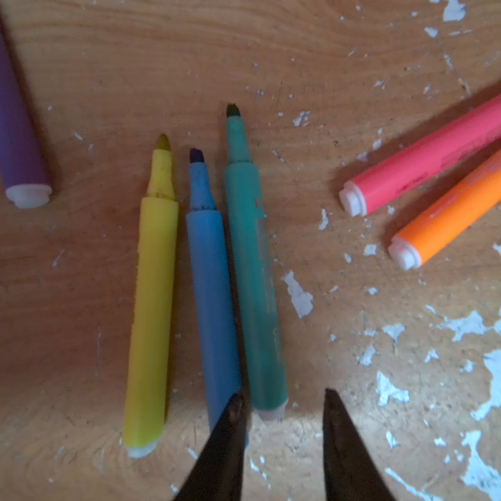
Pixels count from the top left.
After mirroring the image left-to-right, is the yellow pen located at (145, 396) on the left or right side?
Answer: right
To move the view from the green pen located at (244, 195) over to the purple pen located at (9, 129), should the camera pan left or right?
Answer: left
A tool is carried from the green pen located at (244, 195) straight over to the purple pen located at (9, 129). Does it head left or right in the picture?
Answer: left
To put the yellow pen located at (145, 396) at the image centre by turning the camera, should the camera turn left or right?
Answer: left
